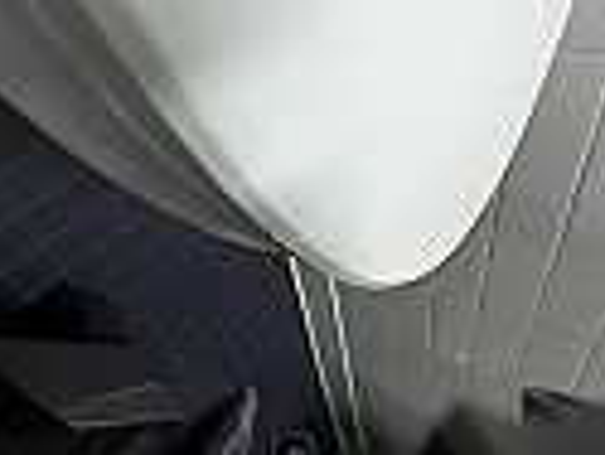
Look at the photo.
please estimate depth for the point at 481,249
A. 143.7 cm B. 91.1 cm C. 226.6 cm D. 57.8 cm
D

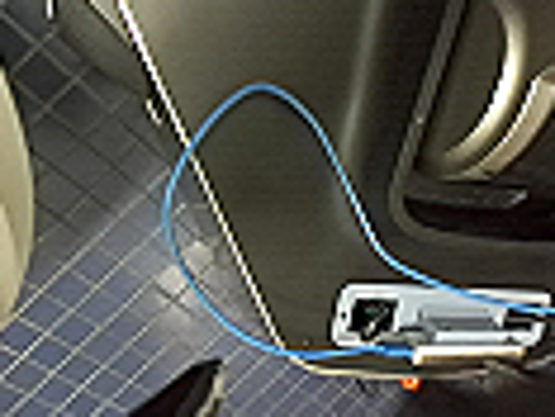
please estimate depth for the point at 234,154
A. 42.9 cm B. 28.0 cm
B

